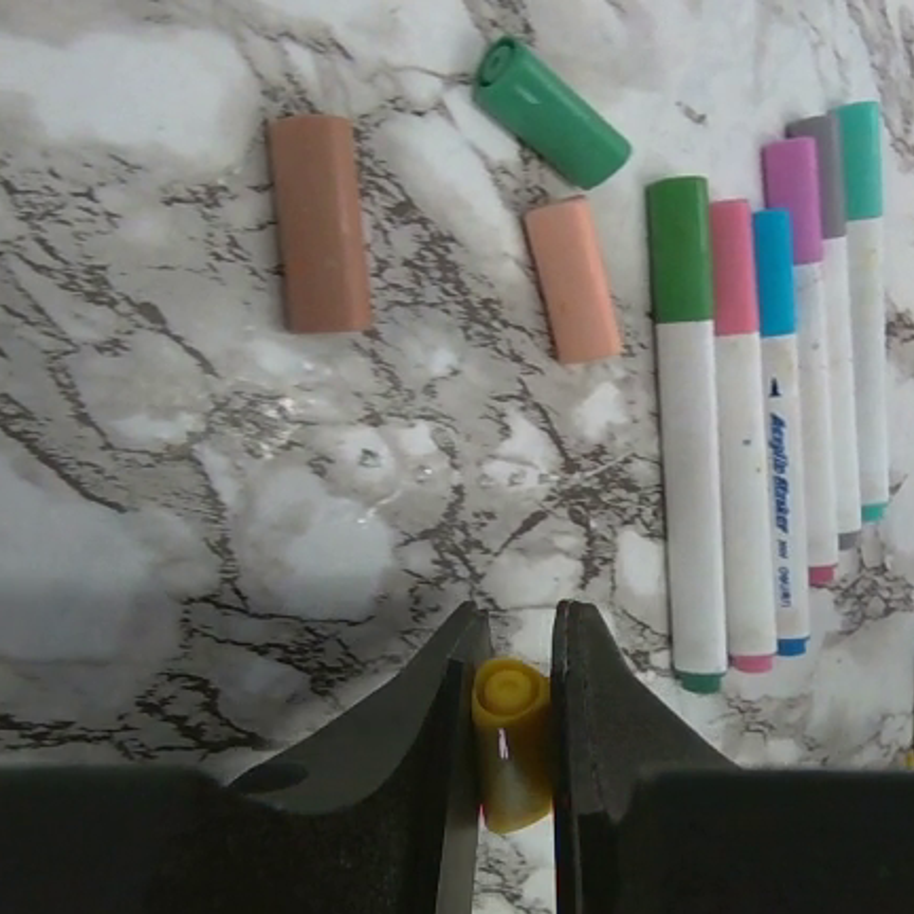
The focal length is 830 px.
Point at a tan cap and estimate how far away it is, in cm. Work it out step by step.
Pixel: (318, 212)
Opposite edges: (309, 114), (330, 331)
Size in the image = √((330 − 309)² + (331 − 114)²) = 218 px
True size ≈ 3.0 cm
Depth = focal length × true size ÷ size in the image = 830 × 3.0 ÷ 218 = 11.4 cm
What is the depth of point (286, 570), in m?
0.133
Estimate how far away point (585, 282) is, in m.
0.157
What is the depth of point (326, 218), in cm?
11.9
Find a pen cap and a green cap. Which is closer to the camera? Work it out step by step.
Pen cap: pixel (790, 159), depth ≈ 20.4 cm
Green cap: pixel (675, 202), depth ≈ 17.6 cm
Compare the depths: 17.6 < 20.4
Answer: green cap
